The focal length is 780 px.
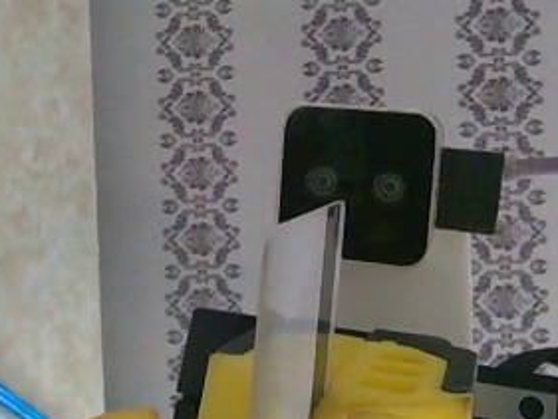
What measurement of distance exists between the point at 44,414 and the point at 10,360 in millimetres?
69

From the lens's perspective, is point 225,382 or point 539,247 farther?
point 539,247

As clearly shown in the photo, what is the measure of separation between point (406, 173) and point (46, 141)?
382 mm

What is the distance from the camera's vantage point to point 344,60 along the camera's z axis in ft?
2.244

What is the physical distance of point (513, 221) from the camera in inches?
26.68

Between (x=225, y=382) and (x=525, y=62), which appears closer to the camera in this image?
(x=225, y=382)

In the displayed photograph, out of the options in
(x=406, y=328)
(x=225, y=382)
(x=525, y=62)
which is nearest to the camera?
(x=225, y=382)

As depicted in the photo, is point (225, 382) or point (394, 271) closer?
point (225, 382)

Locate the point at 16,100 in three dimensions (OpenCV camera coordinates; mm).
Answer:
(-168, -70, 490)

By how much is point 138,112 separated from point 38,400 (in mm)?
285

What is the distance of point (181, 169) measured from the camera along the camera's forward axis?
2.305 feet

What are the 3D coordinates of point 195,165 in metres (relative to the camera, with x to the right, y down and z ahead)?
(-0.075, -0.040, 0.701)

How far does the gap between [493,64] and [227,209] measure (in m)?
0.263

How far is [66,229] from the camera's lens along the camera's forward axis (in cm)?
57.1

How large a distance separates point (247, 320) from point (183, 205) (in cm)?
49.9

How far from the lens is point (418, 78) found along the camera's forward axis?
2.227 ft

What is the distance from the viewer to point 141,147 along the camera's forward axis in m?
0.704

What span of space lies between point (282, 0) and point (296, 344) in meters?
0.597

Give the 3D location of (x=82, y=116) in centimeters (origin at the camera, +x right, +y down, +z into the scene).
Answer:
(-15.5, -7.4, 60.6)

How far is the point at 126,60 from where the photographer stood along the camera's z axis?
701 mm

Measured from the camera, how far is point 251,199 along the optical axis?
2.294ft

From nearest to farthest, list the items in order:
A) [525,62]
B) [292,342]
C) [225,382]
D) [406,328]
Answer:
[292,342], [225,382], [406,328], [525,62]

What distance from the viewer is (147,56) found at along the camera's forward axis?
69.9 cm
